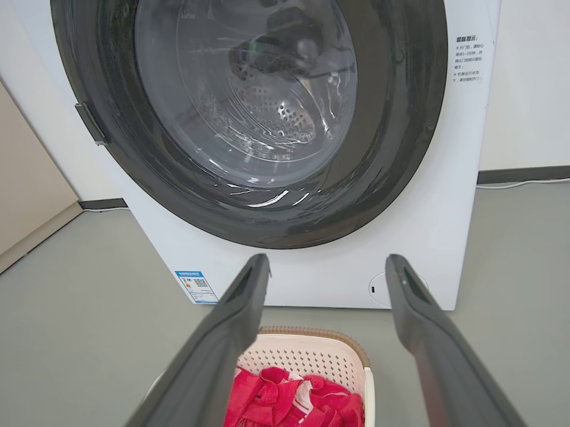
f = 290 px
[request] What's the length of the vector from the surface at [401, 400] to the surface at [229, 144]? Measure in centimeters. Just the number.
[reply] 47.6
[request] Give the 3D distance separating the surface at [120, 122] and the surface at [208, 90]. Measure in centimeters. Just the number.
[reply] 13.0
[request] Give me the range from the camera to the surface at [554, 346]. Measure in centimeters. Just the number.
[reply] 38.8
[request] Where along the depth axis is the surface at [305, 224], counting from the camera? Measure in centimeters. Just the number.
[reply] 44.3
